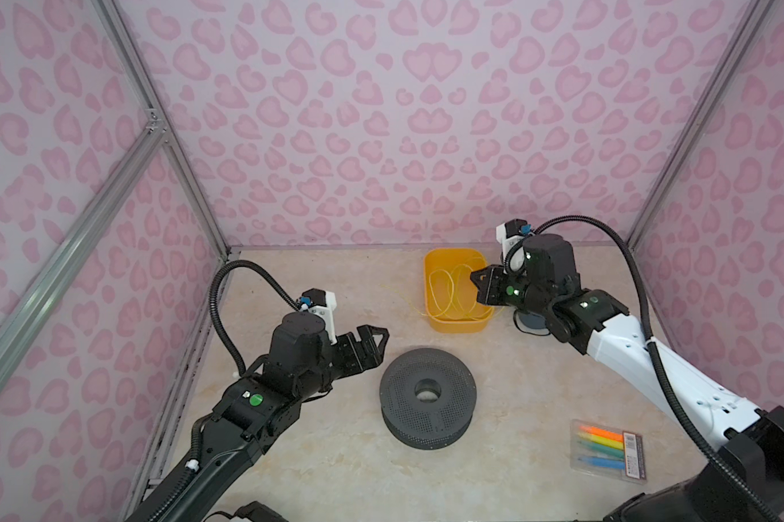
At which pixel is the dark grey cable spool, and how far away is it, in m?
(427, 403), 0.862 m
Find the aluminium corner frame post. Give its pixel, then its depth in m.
(114, 22), 0.787 m
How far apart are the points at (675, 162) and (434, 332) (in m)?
0.707
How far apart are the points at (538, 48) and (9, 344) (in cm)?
102.2
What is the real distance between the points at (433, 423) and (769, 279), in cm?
69.9
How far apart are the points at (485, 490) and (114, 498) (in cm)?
71.3
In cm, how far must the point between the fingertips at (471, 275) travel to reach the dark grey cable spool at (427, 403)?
27.4
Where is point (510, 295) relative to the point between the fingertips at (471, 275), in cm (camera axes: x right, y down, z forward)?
4.5, 3.3, -11.8
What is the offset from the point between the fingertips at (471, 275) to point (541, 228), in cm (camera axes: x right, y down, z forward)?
9.7, -7.5, -10.9
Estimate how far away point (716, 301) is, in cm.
95.4
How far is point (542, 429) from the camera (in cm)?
89.3
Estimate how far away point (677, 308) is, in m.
1.087
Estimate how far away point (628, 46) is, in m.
0.863
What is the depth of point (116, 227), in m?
0.838
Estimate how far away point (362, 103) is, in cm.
95.1
